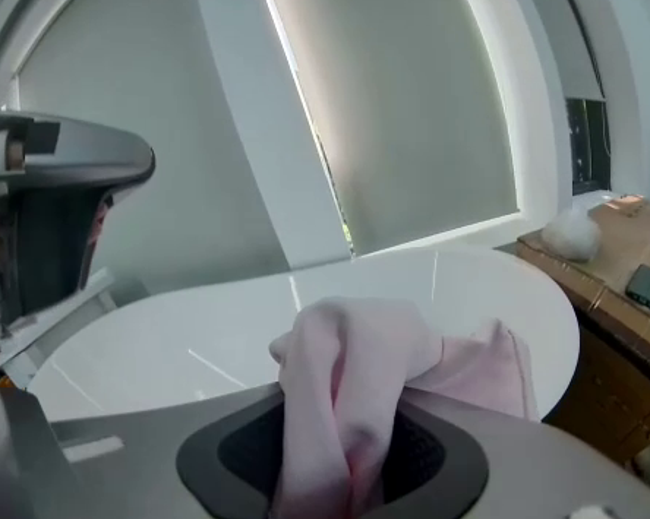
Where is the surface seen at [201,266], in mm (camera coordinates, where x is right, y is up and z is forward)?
(-546, -27, 916)

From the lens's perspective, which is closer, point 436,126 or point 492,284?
point 492,284

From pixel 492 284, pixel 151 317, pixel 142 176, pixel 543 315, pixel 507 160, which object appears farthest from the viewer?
pixel 507 160

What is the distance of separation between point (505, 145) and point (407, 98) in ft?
1.478

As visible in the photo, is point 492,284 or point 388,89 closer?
point 492,284

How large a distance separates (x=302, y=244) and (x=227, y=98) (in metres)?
0.507

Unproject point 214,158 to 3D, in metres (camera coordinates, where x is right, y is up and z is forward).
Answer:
(-0.416, 0.382, 0.761)

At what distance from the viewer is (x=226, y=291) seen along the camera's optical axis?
70.9cm

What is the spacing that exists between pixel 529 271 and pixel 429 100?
680mm

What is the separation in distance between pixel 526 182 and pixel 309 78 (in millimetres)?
914

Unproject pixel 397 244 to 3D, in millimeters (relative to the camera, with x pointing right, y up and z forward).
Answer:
(290, 61, 860)

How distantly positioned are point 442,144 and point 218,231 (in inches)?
36.60

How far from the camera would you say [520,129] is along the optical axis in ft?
1.996

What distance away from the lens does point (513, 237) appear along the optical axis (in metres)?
0.639

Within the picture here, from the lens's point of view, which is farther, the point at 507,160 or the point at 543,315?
the point at 507,160

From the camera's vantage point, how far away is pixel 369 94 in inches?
26.29

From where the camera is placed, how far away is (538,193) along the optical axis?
634 mm

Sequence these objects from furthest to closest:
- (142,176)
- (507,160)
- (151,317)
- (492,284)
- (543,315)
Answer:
(507,160) > (151,317) > (492,284) > (543,315) > (142,176)

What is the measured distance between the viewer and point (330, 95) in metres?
0.677

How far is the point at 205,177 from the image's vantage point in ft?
2.578

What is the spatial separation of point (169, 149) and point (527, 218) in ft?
4.882

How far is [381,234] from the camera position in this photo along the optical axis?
847 millimetres

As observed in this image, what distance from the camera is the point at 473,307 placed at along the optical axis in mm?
344
